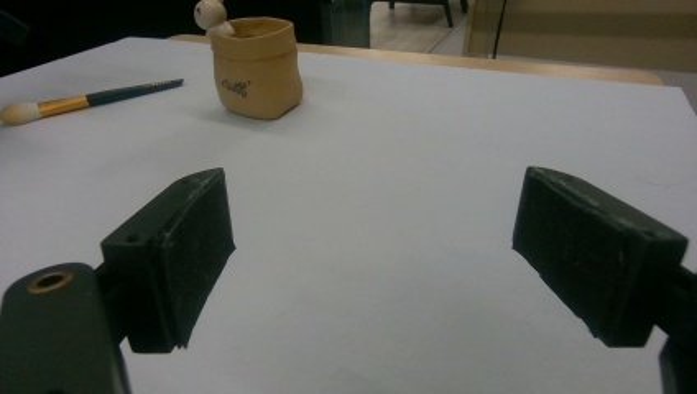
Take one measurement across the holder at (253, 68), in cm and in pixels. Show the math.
True span ~ 7.8 cm
Opposite edges: (213, 63), (296, 51)
Apparent span = sqrt((296 - 213)**2 + (63 - 51)**2) = 84 px
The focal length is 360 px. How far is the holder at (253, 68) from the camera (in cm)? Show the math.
Depth = focal length * true span / apparent span = 360 * 7.8 / 84 = 33.4 cm
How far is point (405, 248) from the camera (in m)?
0.206
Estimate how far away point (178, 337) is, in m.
0.073
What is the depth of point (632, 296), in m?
0.070
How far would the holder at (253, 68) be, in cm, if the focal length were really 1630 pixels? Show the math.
Depth = focal length * true span / apparent span = 1630 * 7.8 / 84 = 151.4 cm
